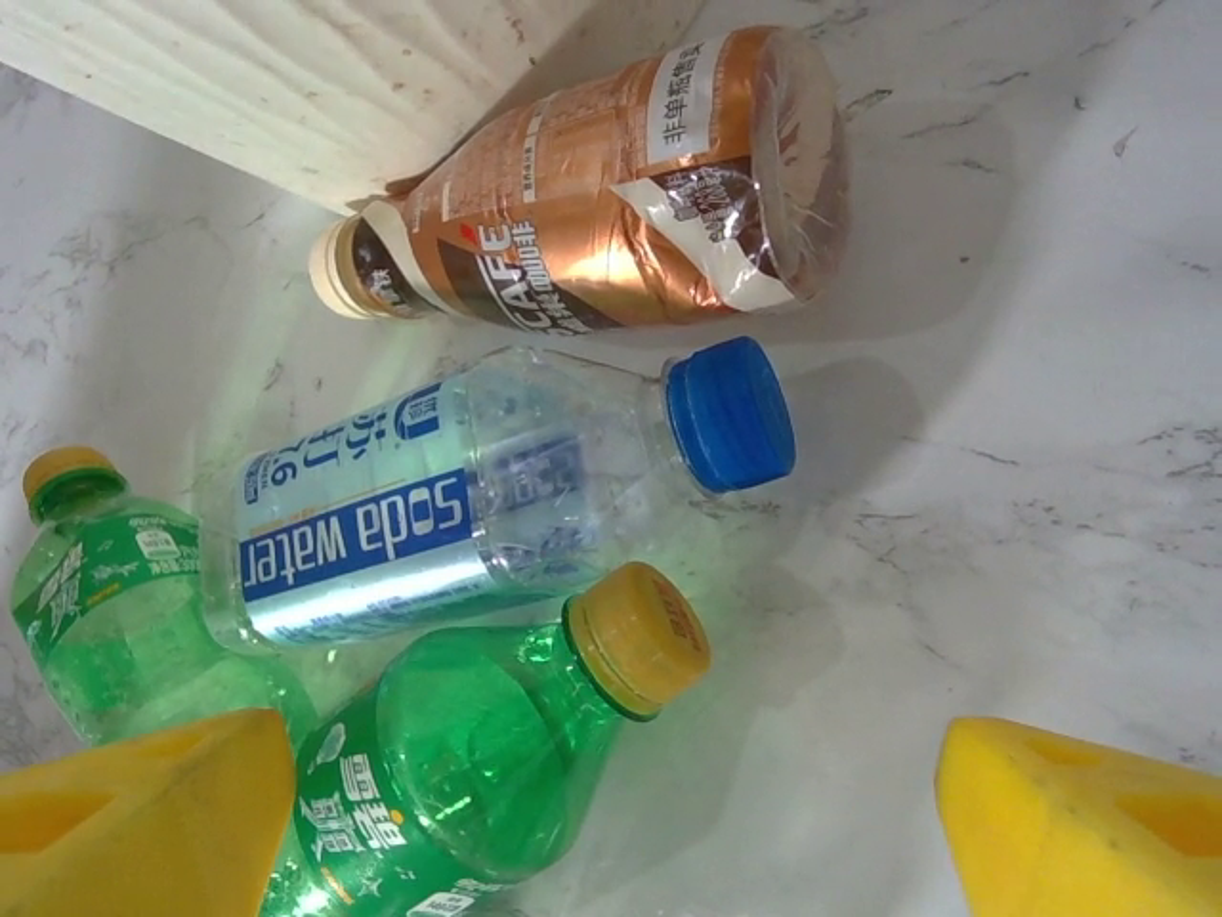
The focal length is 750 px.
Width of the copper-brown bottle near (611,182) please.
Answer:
It's about 5.2 cm across.
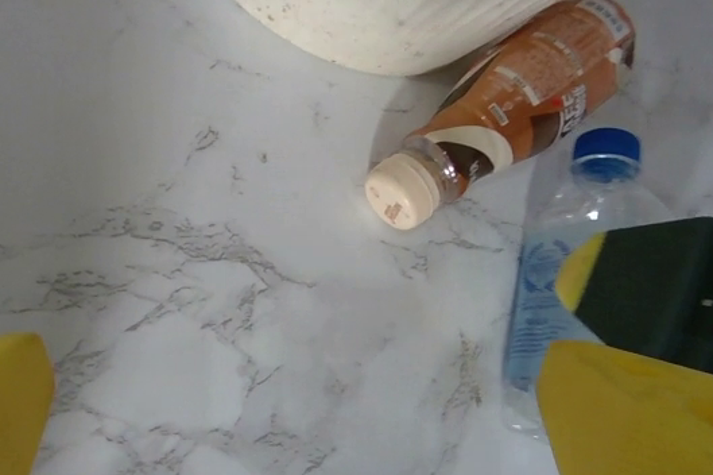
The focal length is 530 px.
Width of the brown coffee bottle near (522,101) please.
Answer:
It's about 5.0 cm across.
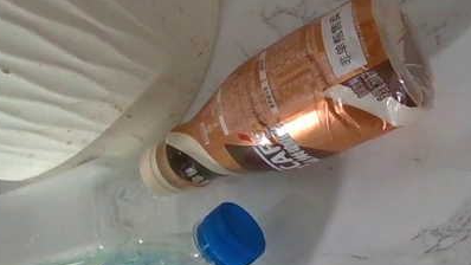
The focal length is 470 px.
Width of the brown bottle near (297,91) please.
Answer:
It's about 5.4 cm across.
